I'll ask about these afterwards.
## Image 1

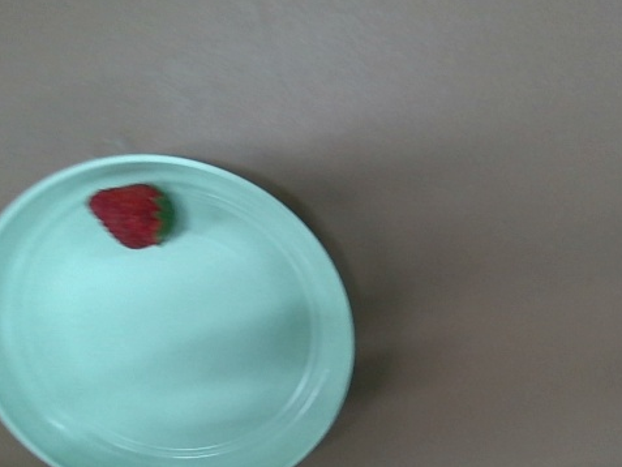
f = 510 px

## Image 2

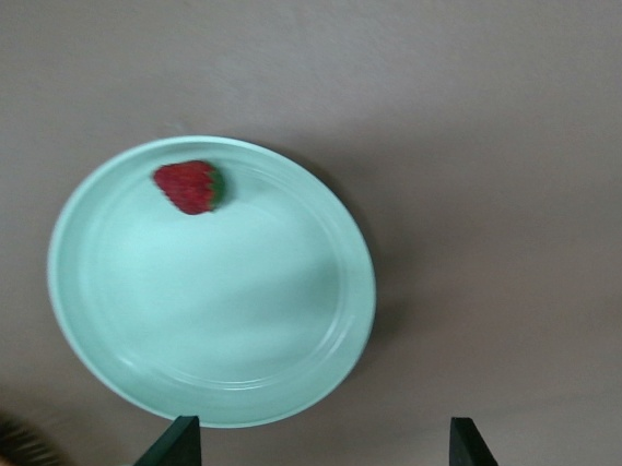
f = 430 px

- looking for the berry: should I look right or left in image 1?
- left
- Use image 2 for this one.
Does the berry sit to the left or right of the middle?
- left
